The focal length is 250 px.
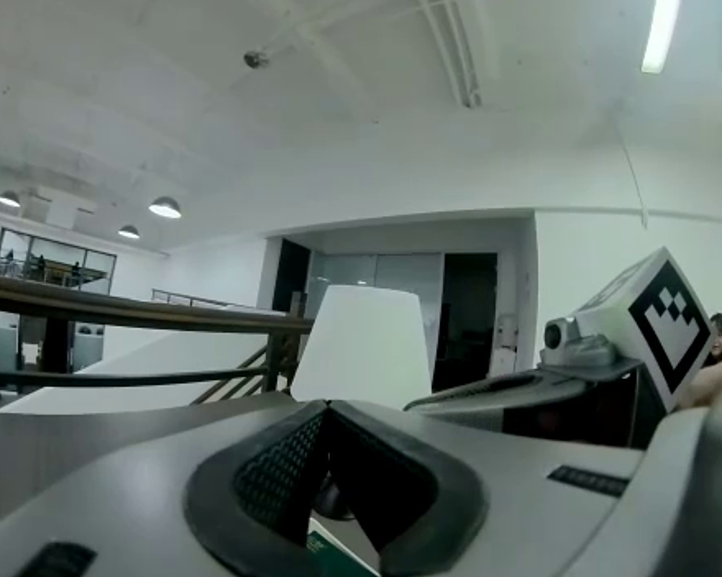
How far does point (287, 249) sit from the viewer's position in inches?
174.11

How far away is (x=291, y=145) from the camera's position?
340.4 centimetres

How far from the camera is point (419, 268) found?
4.46m

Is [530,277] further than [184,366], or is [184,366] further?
[530,277]

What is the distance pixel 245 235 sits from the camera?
374.9 centimetres

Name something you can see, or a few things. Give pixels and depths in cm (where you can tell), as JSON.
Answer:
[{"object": "lamp", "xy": [363, 345], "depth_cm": 30.1}, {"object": "packet", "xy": [345, 569]}]

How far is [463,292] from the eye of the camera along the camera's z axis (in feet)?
13.64

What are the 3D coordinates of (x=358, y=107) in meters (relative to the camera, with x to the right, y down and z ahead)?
(0.019, -2.185, 2.581)

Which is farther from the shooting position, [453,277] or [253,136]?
[453,277]

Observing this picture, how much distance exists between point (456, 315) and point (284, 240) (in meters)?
3.33

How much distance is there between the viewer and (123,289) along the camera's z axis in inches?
188.06

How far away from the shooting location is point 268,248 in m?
3.92

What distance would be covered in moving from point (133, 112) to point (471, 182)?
450.6cm

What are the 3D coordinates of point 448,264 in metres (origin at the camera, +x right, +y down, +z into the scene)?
(1.553, -0.413, 4.299)

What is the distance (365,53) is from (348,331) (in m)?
2.91

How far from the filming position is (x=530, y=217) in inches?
86.05

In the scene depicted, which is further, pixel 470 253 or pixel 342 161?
pixel 470 253

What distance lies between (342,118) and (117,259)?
6.41 meters
